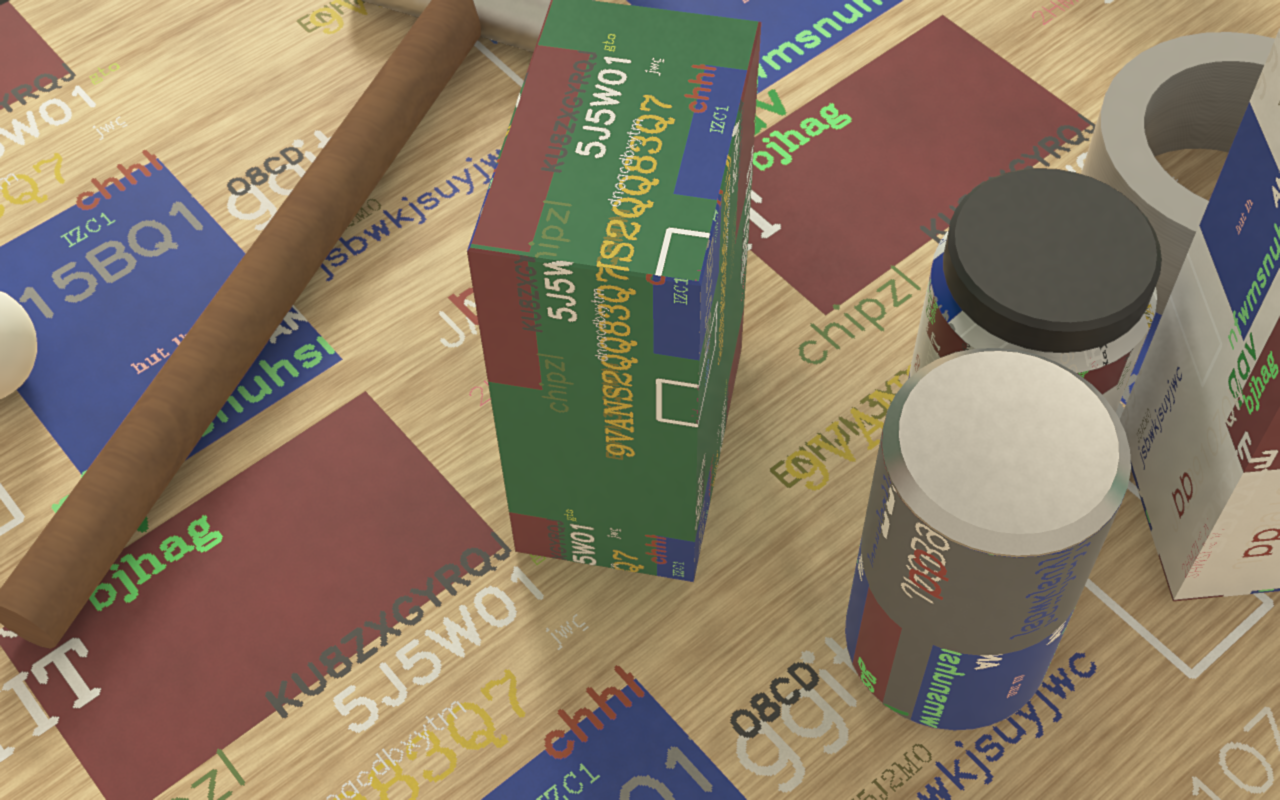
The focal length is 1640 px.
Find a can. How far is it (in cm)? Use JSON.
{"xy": [980, 533], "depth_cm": 42.1}
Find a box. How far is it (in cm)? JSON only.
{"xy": [618, 280], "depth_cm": 42.2}
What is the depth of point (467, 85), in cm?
68.4
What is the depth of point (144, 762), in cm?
51.8
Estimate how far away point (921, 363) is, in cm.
54.8
